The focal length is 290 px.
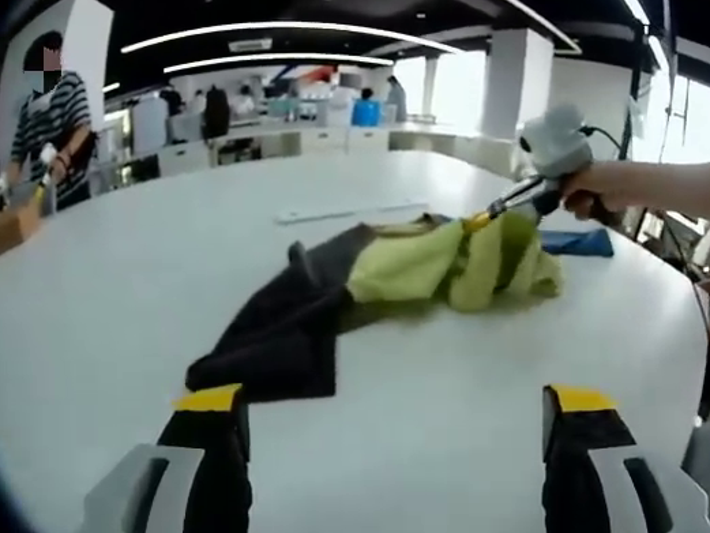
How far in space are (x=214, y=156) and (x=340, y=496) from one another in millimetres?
2397

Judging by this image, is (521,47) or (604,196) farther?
(521,47)

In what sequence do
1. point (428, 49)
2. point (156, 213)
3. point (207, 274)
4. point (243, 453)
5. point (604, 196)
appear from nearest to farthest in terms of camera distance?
1. point (243, 453)
2. point (604, 196)
3. point (207, 274)
4. point (156, 213)
5. point (428, 49)

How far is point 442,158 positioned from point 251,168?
676mm

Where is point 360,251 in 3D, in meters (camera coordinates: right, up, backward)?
(0.007, 0.019, -0.362)

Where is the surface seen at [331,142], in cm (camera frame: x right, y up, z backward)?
(-20.9, 100.2, -219.8)

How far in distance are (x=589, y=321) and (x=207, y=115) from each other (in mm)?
2364

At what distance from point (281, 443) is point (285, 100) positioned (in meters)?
5.861

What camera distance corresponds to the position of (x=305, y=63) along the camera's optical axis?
4844 mm

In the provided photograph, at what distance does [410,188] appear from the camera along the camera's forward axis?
63.4cm

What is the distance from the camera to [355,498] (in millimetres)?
138

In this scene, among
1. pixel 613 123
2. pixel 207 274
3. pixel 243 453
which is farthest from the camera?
pixel 613 123

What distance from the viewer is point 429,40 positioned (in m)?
3.987

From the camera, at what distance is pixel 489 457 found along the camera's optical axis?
0.153 m

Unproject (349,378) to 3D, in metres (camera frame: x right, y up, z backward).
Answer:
(-0.006, -0.089, -0.220)

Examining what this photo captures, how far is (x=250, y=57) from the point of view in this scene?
443.7 centimetres

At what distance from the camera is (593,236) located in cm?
41.7

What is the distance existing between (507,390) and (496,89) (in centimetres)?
446.7

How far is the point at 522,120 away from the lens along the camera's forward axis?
3.109 m

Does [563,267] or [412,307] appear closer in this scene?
[412,307]

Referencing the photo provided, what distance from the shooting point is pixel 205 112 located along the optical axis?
1751mm

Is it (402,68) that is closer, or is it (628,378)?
(628,378)

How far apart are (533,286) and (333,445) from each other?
0.294 meters
